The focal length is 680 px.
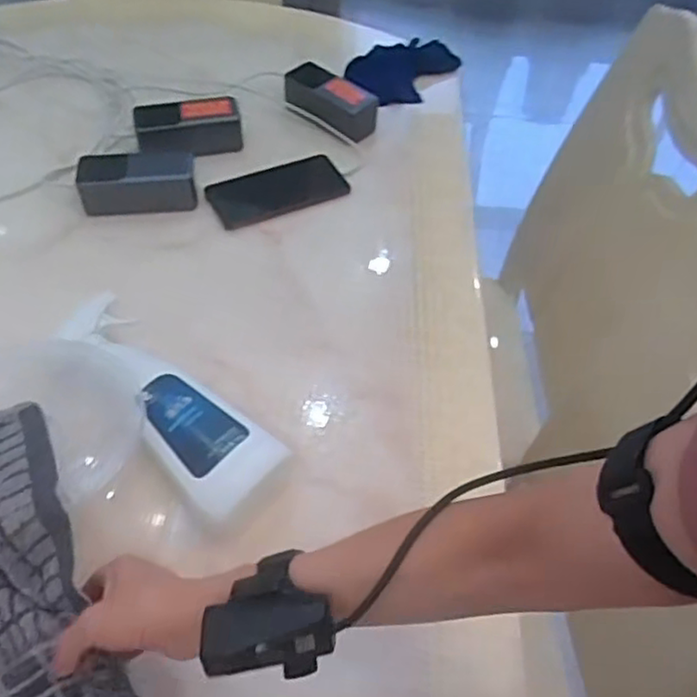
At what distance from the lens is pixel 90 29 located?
3.490 ft

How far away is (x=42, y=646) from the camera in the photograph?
1.449 feet

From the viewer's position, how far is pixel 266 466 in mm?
552

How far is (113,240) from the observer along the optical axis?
2.558ft

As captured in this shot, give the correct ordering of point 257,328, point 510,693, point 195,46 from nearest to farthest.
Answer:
1. point 510,693
2. point 257,328
3. point 195,46

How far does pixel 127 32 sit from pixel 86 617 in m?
0.942

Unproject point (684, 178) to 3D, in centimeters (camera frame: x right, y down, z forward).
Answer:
(38.6, -19.5, 78.1)

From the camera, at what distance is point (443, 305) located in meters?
0.738

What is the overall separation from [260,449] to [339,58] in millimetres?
690

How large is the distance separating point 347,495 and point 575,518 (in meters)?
0.284

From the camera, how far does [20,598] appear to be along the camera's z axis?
47.6cm

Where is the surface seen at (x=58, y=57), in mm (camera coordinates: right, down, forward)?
(-428, -429, 1000)

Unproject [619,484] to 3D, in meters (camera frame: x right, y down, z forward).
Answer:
(0.118, 0.059, 0.296)

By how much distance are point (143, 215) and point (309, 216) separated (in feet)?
0.653

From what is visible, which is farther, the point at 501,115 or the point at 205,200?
the point at 501,115

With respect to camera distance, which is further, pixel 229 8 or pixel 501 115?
pixel 501 115

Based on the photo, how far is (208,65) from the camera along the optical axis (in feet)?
3.413

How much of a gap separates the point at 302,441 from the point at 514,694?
0.886 feet

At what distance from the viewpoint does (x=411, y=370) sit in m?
0.688

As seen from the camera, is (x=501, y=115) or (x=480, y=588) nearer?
(x=480, y=588)

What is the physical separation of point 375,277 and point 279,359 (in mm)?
157

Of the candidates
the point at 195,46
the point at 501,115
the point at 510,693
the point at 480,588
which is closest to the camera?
the point at 480,588

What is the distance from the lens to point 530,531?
359 mm
